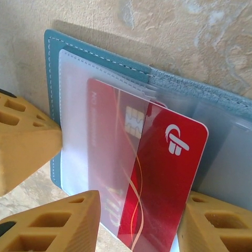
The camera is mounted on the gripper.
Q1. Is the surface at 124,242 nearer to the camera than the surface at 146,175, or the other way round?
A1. the surface at 146,175

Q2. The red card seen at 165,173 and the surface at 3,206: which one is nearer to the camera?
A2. the red card seen at 165,173

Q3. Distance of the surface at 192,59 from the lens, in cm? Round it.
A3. 7 centimeters

